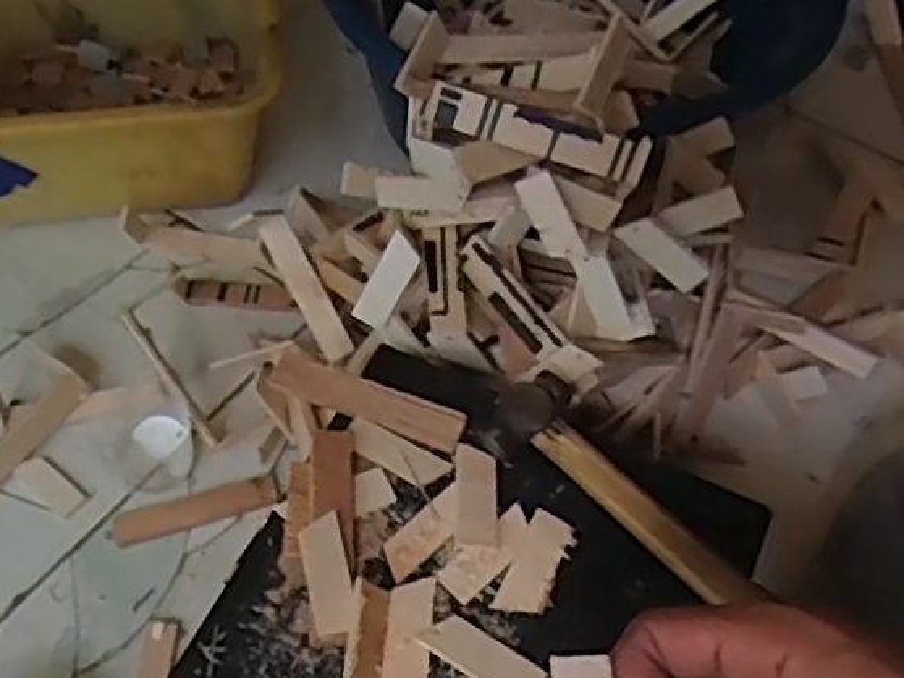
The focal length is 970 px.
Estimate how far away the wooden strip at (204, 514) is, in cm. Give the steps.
Opposite edges: (111, 534), (277, 487)
Real span ~ 10.4 cm
Span in the image = sqrt((277 - 111)**2 + (534 - 487)**2) = 173 px
Depth = focal length * real span / span in the image = 970 * 10.4 / 173 = 58.3 cm
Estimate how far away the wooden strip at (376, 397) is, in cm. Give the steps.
Opposite edges: (273, 365), (461, 437)
Real span ~ 9.8 cm
Span in the image = sqrt((461 - 273)**2 + (437 - 365)**2) = 201 px
Depth = focal length * real span / span in the image = 970 * 9.8 / 201 = 47.3 cm
